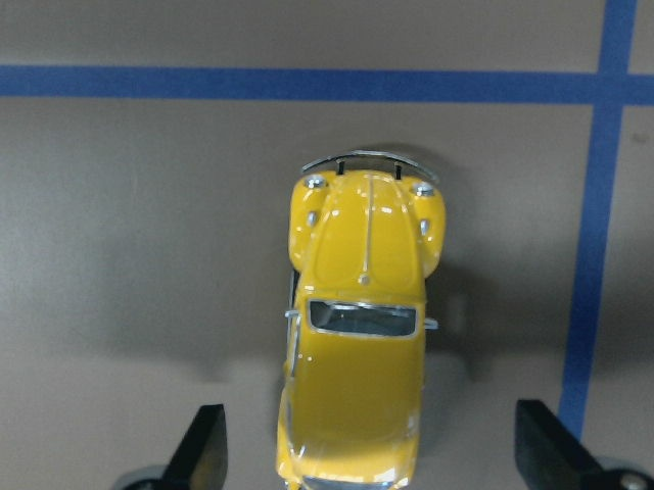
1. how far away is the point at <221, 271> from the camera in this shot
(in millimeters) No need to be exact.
177
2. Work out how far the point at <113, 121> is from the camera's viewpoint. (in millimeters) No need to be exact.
165
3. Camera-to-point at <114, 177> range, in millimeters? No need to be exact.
169
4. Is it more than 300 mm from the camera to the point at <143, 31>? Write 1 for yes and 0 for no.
0
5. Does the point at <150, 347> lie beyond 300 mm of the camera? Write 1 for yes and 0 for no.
0
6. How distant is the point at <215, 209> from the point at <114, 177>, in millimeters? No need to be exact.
37
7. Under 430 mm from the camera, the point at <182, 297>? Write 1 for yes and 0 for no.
1
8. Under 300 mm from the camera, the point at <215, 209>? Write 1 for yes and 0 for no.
1
